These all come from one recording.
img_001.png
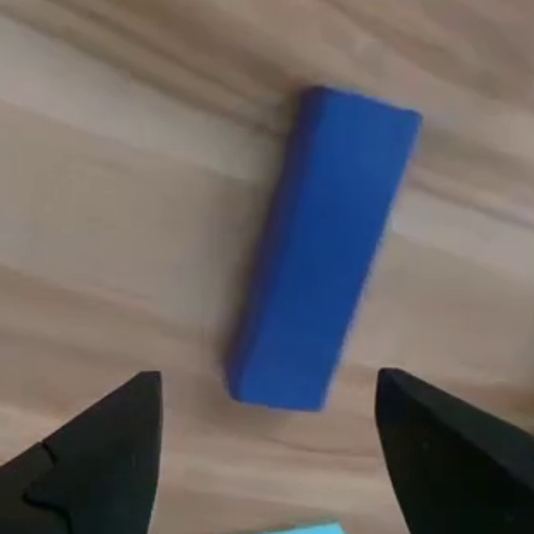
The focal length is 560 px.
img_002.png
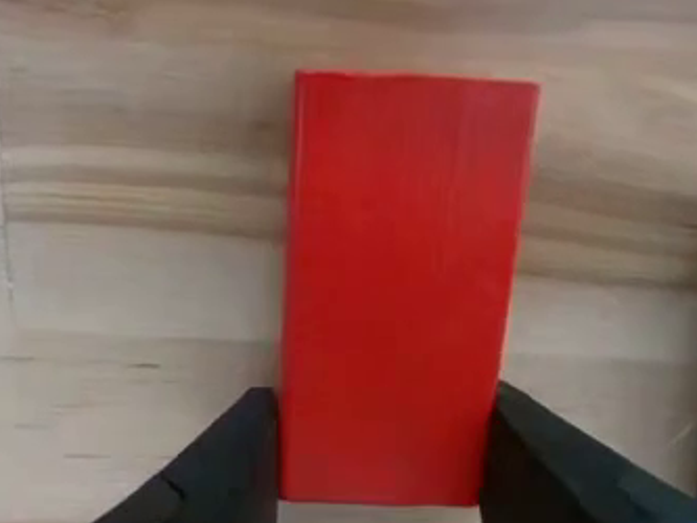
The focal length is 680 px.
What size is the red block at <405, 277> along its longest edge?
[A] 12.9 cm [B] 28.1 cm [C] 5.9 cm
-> C
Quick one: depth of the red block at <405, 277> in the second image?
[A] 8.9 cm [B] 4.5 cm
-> A
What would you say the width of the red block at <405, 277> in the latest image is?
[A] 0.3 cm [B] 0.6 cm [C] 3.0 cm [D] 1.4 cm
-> C
